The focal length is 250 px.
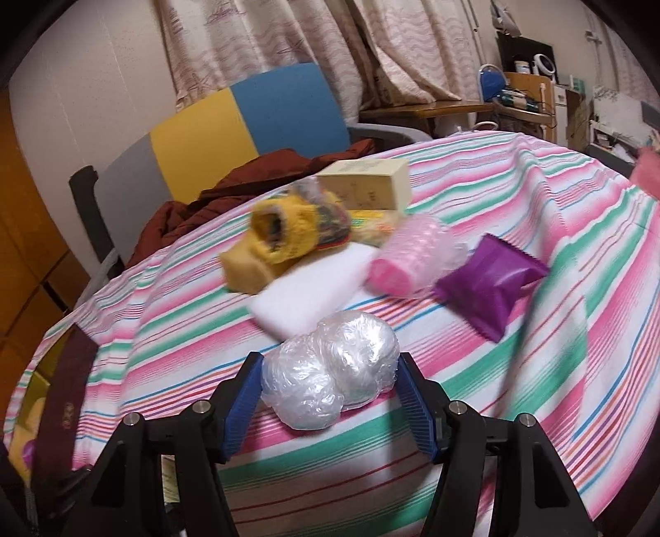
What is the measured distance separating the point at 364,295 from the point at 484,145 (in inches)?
17.51

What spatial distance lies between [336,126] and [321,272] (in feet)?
3.080

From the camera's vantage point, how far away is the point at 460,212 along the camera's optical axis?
0.743 ft

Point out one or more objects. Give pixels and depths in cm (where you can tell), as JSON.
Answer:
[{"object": "cluttered desk", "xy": [516, 103]}, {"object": "pink roll", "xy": [408, 256], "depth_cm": 15.8}, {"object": "yellow sponge", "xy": [243, 273], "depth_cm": 21.1}, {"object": "purple packet", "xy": [491, 285], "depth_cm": 12.3}, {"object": "dark brown strip", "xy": [62, 397]}, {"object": "white foam block", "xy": [305, 289], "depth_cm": 17.7}]

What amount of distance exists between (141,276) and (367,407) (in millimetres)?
427

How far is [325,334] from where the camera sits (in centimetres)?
11.3

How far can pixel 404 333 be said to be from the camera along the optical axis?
0.482 feet

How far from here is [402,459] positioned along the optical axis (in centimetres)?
9.4

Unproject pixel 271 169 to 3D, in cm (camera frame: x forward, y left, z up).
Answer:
(53.2, 13.1, 27.8)

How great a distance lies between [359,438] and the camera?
0.108m

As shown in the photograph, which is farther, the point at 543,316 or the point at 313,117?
the point at 313,117

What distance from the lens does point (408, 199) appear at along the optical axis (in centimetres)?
26.1

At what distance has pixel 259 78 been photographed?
2.399ft

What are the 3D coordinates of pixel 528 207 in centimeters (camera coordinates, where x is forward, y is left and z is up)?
(19.3, -20.8, 8.6)

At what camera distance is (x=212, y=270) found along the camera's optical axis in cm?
28.1

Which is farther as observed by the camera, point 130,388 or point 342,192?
point 342,192
